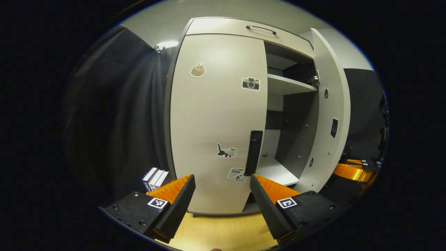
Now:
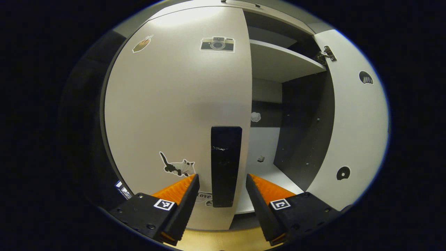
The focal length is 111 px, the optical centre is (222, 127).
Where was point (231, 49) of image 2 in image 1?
[258, 88]
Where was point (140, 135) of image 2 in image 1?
[204, 133]
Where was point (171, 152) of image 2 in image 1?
[223, 143]
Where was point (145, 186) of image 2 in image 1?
[194, 168]
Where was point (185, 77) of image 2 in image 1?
[235, 104]
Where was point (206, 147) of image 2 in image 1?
[243, 140]
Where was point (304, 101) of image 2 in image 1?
[298, 111]
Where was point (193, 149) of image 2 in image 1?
[236, 141]
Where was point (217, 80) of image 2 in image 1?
[250, 107]
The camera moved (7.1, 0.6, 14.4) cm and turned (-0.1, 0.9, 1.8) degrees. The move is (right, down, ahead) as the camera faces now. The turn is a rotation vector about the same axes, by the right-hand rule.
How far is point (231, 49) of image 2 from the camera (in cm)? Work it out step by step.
Match in image 1: (258, 88)
Lens distortion: too large to triangulate
Depth: about 11.8 cm
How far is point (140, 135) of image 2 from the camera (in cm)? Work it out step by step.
Match in image 1: (204, 133)
Lens distortion: too large to triangulate
Depth: about 13.2 cm
